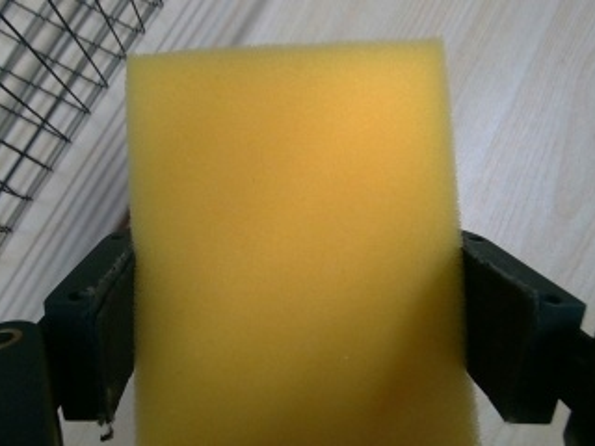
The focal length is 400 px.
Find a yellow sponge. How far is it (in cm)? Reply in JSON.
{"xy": [292, 242], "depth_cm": 8.0}
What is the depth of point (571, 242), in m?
0.156
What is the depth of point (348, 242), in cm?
8.0
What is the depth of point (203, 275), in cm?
8.0
